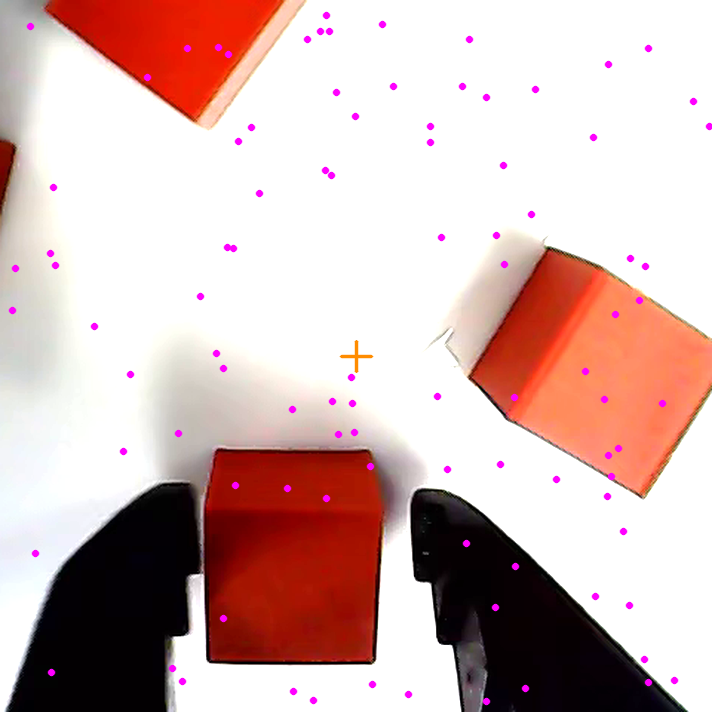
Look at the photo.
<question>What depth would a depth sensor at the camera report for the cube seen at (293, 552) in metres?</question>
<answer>0.092 meters</answer>
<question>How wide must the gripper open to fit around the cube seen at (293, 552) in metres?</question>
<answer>0.020 meters</answer>
